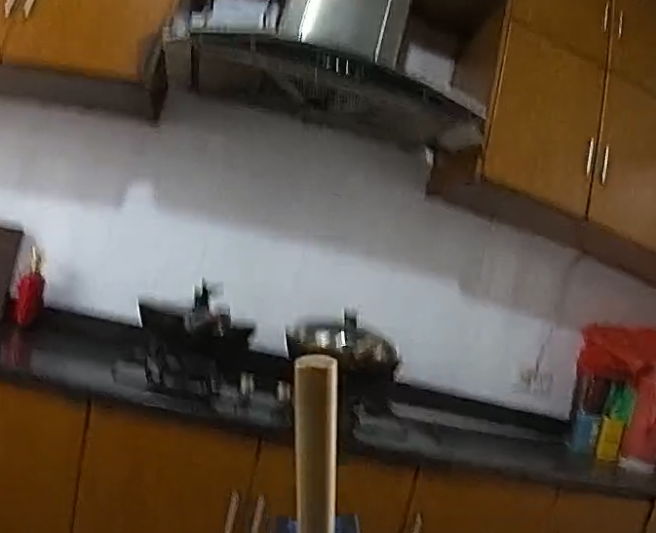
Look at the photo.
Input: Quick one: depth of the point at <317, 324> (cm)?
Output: 154 cm
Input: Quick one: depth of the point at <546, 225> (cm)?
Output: 188 cm
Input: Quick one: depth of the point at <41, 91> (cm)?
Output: 155 cm
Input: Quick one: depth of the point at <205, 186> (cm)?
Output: 180 cm
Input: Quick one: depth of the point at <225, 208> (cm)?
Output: 181 cm
